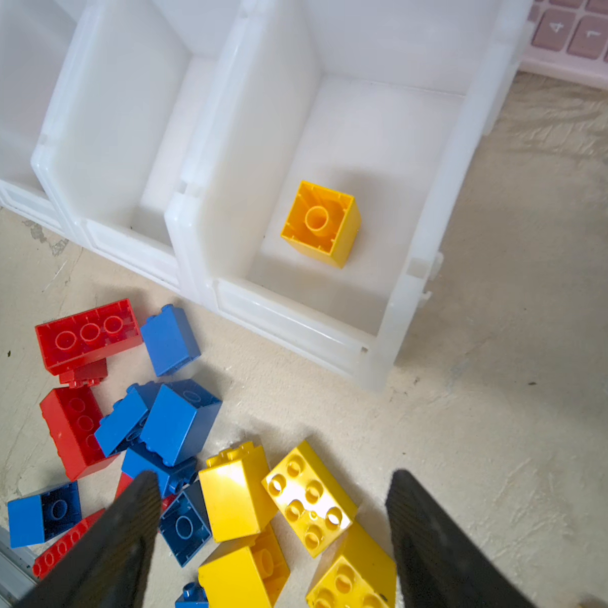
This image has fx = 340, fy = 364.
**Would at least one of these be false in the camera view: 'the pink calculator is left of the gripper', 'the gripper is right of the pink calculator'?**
yes

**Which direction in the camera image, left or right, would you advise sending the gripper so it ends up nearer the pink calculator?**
right

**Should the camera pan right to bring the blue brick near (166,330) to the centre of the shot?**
no

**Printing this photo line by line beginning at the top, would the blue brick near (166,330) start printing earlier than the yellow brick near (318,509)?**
yes

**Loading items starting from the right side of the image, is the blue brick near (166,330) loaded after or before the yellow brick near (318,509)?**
after

